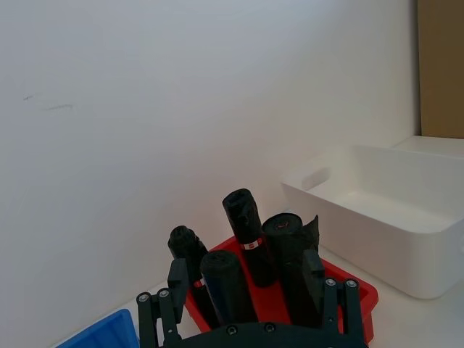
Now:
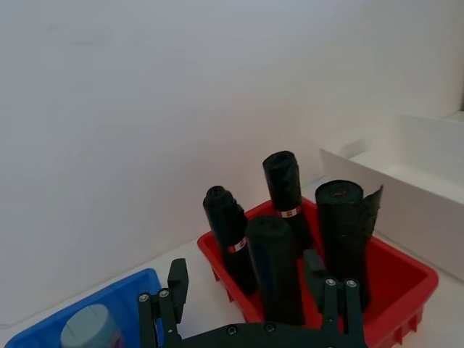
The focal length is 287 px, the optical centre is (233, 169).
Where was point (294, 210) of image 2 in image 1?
[256, 242]
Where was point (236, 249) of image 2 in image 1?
[202, 283]
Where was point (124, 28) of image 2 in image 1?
[93, 91]
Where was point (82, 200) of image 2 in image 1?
[58, 248]
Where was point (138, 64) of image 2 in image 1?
[107, 121]
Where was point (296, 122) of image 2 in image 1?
[260, 158]
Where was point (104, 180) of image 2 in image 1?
[80, 227]
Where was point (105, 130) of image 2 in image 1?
[79, 181]
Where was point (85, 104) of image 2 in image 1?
[59, 159]
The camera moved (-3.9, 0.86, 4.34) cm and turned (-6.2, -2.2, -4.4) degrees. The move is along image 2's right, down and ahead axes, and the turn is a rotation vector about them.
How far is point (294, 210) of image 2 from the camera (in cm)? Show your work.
In image 1: (256, 242)
Lens distortion: small
Corrected for the turn = (256, 242) rotated by (6.2, 2.2, 4.4) degrees = (262, 212)
Disparity in x = 262 - 294 = -32 px
Pixels from centre = 262 - 233 = 29 px
Depth = (focal length × move right - pixels from centre × move ahead) / disparity = (287 × (-3.9) - 29 × 4.34) / (-32) = (-1119.3 - 125.86) / (-32) = -1245.16 / (-32) = 38.9 cm
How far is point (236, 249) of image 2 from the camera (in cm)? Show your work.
In image 1: (202, 283)
Lens distortion: small
Corrected for the turn = (202, 283) rotated by (6.2, 2.2, 4.4) degrees = (207, 246)
Disparity in x = 207 - 236 = -29 px
Pixels from centre = 207 - 233 = -26 px
Depth = (focal length × move right - pixels from centre × move ahead) / disparity = (287 × (-3.9) - (-26) × 4.34) / (-29) = (-1119.3 - (-112.84)) / (-29) = -1006.46 / (-29) = 34.7 cm
